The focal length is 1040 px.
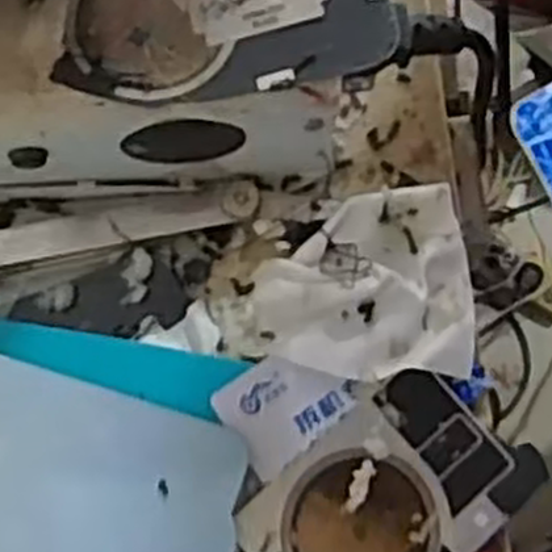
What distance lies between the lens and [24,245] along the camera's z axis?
37.7 cm

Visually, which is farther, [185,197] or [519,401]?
[519,401]

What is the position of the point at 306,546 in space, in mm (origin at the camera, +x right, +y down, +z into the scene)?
(11, 91, 357)

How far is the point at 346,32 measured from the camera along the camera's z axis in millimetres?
313

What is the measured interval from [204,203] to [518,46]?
0.950m

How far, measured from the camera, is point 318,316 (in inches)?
14.48

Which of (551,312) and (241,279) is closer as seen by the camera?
(241,279)

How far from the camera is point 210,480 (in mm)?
352

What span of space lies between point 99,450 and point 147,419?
0.018 meters

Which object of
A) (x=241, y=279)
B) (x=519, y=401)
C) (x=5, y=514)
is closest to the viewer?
(x=5, y=514)

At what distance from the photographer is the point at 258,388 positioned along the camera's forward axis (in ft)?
1.196

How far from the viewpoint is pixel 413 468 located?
1.182 ft

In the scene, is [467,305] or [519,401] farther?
[519,401]

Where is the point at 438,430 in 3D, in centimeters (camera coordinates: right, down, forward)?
(5.7, 5.4, 36.3)

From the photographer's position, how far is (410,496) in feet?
1.175

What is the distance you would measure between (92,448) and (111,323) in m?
0.048

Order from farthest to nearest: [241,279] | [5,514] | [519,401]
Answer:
[519,401] → [241,279] → [5,514]

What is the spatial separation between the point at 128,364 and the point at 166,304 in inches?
1.07

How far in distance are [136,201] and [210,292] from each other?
43 mm

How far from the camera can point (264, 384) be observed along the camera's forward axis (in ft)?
1.197

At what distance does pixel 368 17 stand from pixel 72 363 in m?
0.154

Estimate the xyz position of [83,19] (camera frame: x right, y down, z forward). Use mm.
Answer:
(-59, -79, 322)

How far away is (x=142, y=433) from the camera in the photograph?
1.170 feet
